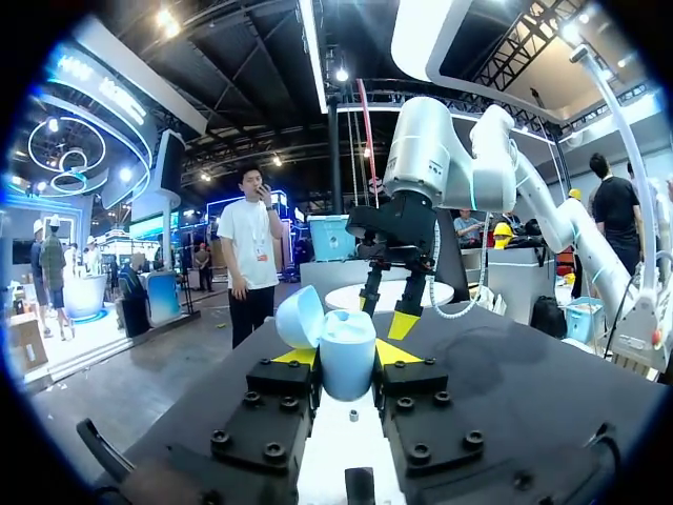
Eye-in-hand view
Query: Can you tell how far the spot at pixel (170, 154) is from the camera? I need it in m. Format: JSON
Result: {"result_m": 2.13}
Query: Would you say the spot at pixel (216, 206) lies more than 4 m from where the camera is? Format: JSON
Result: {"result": true}
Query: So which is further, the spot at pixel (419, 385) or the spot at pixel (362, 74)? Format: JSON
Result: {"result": "spot at pixel (362, 74)"}
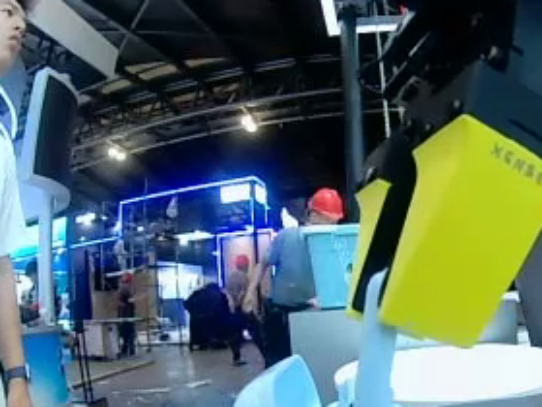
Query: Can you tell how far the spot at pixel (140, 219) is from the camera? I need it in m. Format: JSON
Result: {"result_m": 6.20}
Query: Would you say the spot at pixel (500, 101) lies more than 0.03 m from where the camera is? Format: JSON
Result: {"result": true}
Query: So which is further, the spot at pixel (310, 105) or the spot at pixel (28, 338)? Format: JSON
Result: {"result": "spot at pixel (310, 105)"}
